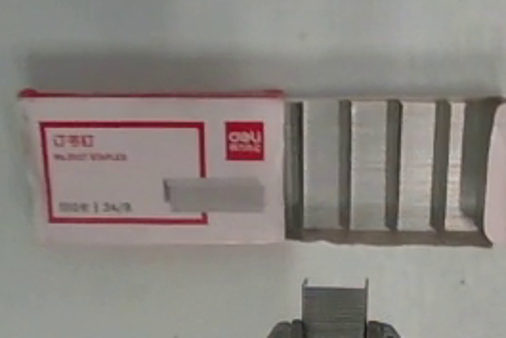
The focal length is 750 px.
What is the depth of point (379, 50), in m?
0.195
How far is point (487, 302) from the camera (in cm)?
21.4
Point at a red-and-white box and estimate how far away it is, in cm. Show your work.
Position in the image: (128, 169)
Endpoints: (31, 167), (283, 167)
Size in pixels = 283 - 31 = 252 px
Physical size ~ 6.4 cm
Depth = focal length * physical size / size in pixels = 750 * 6.4 / 252 = 19.0 cm
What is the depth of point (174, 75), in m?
0.195
